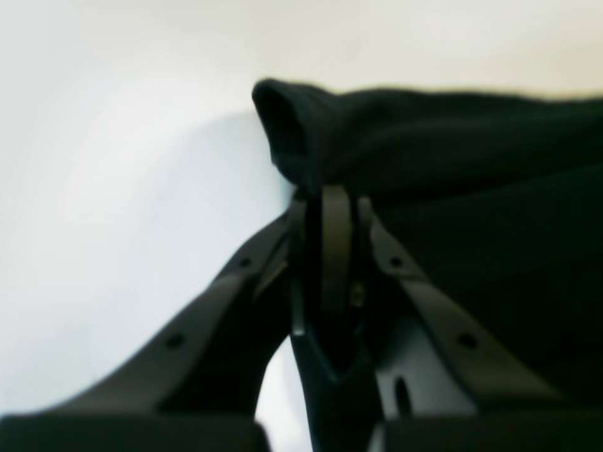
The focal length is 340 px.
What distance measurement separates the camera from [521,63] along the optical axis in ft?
0.71

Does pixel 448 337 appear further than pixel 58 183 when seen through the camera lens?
No

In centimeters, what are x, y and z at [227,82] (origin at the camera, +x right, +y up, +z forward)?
(-4.2, 8.3, 20.2)

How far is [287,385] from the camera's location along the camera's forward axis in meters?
0.17

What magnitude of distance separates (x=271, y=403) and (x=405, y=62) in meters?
0.21

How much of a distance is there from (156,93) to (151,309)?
0.12 meters

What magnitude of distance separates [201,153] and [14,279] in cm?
11.0

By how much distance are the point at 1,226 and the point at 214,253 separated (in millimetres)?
106

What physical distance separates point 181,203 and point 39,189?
0.07 m

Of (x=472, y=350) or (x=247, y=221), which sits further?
(x=247, y=221)

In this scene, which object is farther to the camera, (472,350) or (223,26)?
(223,26)

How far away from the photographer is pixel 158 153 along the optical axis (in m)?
0.19

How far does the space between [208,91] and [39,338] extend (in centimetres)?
15.3

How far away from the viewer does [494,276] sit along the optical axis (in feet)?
0.55

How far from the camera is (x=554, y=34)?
0.22 meters

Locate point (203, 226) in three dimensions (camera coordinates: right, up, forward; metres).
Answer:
(-0.051, -0.001, 0.185)

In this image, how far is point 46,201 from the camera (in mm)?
185

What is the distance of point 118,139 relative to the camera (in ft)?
0.63

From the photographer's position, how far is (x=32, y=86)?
19.7 centimetres

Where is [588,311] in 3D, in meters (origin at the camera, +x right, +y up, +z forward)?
(0.153, -0.046, 0.169)

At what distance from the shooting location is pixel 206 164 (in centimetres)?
19.2
